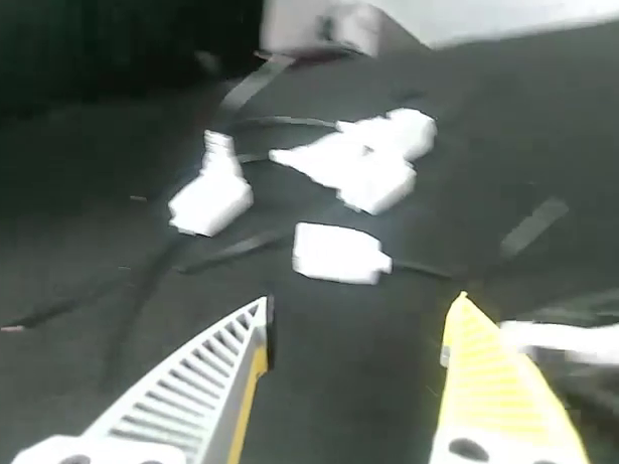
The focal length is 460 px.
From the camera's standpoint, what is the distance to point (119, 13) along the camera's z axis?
15.36 inches

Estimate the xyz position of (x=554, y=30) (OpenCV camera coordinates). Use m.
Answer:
(0.246, -0.203, 0.467)

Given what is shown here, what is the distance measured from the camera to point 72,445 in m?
0.071

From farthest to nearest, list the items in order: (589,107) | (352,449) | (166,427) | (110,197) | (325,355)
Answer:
(589,107) > (110,197) > (325,355) > (352,449) > (166,427)

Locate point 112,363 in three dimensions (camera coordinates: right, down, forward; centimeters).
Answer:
(-11.0, 7.3, 25.3)

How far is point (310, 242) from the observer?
0.959 feet

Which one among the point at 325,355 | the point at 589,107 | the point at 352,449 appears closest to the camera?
the point at 352,449

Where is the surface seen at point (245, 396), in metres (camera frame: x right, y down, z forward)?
(-0.014, 0.036, 0.099)

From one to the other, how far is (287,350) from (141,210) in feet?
0.484

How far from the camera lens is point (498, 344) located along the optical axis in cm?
10.0

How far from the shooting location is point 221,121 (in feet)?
1.241

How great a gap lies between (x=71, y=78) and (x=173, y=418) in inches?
16.28

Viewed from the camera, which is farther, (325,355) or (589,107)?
(589,107)

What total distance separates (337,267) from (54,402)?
0.174m

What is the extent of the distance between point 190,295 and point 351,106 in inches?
8.40

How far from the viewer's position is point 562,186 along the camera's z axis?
0.336 meters

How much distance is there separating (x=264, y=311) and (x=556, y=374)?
8.6 centimetres

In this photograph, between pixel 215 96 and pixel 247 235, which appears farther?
pixel 215 96

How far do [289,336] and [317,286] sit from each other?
3.7 cm

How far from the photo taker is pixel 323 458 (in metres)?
0.226

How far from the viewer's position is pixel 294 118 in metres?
0.381

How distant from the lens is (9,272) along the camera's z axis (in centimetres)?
29.0

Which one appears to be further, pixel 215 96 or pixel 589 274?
pixel 215 96
